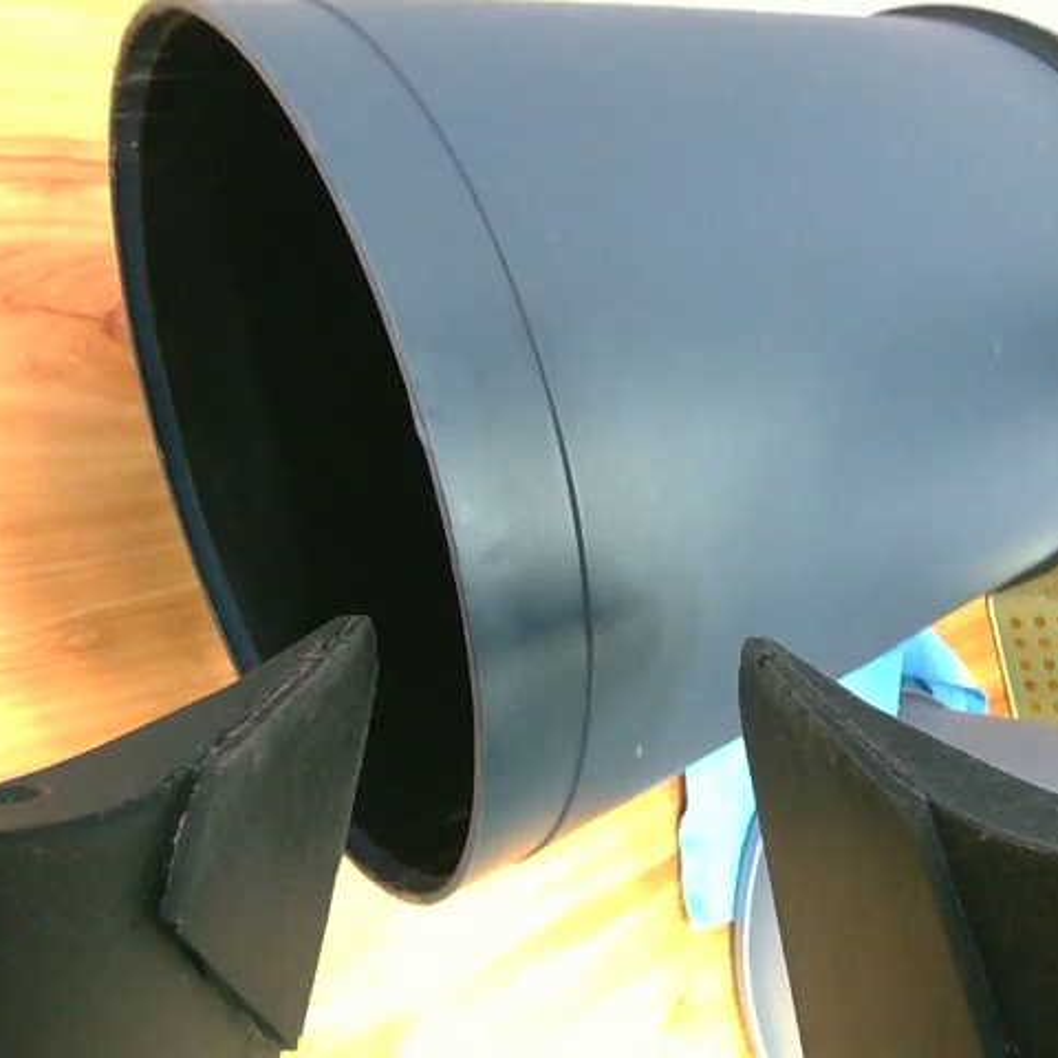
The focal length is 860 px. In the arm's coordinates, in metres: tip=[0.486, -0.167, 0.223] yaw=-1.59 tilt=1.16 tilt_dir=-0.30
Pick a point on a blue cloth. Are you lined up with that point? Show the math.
Blue cloth: at (717, 814)
Spot straight below the gripper: (553, 643)
Offset right in the image ≈ 0.226 m
Offset up in the image ≈ -0.058 m
Image right, in the arm's axes = (cos(yaw), sin(yaw)) = (cos(-1.59), sin(-1.59)) = (-0.019, -1.000)
Image up, in the arm's axes = (-sin(yaw), cos(yaw)) = (1.000, -0.019)
Move = offset right · image right + offset up · image up = 0.226 · (-0.019, -1.000) + (-0.058) · (1.000, -0.019) = (-0.062, -0.225) m
New position = tip + move = (0.486, -0.167) + (-0.062, -0.225) = (0.424, -0.392) m
Distance to move = √((-0.062)² + (-0.225)²) = 0.233 m
Lined up (within 0.02 m)? 0.233 ≥ 0.02, so no
